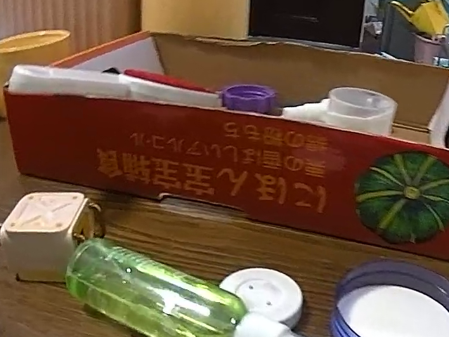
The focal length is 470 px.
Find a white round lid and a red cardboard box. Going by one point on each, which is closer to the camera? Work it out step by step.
White round lid: pixel (267, 293), depth ≈ 22.3 cm
Red cardboard box: pixel (405, 190), depth ≈ 25.2 cm
Comparison: 22.3 < 25.2
Closer to the camera: white round lid
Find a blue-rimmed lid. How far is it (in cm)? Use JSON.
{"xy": [398, 313], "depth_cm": 22.6}
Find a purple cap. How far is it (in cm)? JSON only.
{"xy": [240, 98], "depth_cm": 42.5}
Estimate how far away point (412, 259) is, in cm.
27.0
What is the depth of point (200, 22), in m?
0.511
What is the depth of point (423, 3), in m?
2.408
